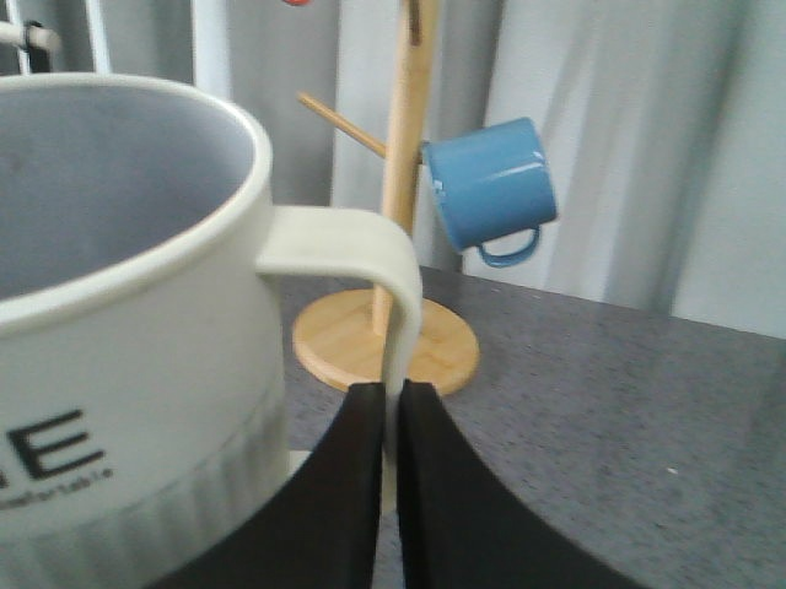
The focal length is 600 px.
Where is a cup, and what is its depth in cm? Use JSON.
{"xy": [489, 172], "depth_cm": 35.8}
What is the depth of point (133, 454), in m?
0.08
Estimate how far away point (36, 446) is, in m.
0.07
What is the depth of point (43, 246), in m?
0.12
